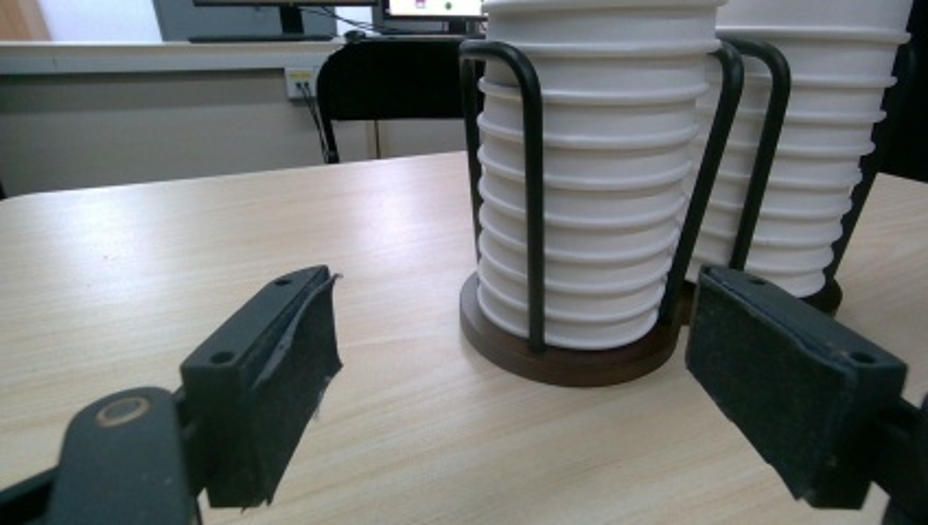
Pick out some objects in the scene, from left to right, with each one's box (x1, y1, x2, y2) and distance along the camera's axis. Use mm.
1. wall power outlet: [285, 68, 317, 101]; 1353 mm
2. black chair: [317, 37, 464, 164]; 974 mm
3. black wire cup holder: [460, 39, 744, 387]; 198 mm
4. white plastic cup stack: [477, 0, 724, 350]; 153 mm
5. black wire cup holder: [681, 33, 840, 324]; 184 mm
6. white plastic cup stack: [687, 0, 913, 298]; 185 mm
7. black wire cup holder: [825, 44, 924, 302]; 207 mm

